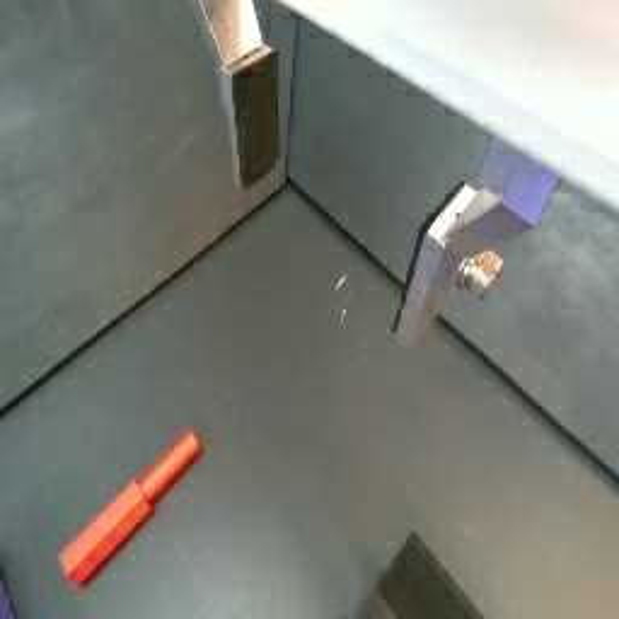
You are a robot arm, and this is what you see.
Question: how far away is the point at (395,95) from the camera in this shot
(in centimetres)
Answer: Depth: 37.3 centimetres.

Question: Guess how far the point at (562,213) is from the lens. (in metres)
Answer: Its depth is about 0.303 metres.

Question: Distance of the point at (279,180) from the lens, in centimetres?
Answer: Its depth is about 43.1 centimetres.

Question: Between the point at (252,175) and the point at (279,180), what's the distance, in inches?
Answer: Looks like 10.6 inches.

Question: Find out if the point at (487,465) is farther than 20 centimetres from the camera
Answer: yes

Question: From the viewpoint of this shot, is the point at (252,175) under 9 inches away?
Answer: yes

